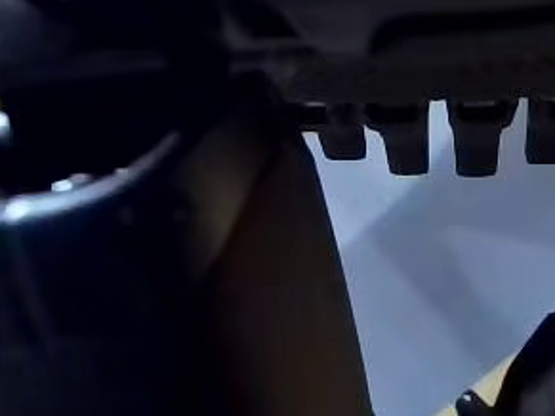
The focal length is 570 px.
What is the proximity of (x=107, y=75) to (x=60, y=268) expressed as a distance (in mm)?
18

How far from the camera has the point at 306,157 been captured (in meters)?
0.07

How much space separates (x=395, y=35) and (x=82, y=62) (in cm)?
2.9

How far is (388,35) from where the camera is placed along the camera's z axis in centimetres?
5.5

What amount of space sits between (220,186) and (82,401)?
0.070ft

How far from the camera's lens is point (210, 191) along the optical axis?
0.05 metres

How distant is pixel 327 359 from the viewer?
0.07 m

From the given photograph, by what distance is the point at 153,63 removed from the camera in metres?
0.06

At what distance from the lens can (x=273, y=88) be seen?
65 millimetres

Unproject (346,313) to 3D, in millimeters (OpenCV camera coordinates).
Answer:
(10, 15, 82)

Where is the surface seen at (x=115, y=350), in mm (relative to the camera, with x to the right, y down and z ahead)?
(-13, 12, 50)

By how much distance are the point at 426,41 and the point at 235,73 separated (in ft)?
0.06

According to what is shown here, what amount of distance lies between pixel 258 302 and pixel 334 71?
0.03m

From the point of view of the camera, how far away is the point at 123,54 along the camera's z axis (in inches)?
2.25

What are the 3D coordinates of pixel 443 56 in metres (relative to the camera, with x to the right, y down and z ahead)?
(0.017, -0.016, 0.059)

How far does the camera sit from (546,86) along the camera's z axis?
68mm

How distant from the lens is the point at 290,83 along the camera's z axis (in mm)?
66
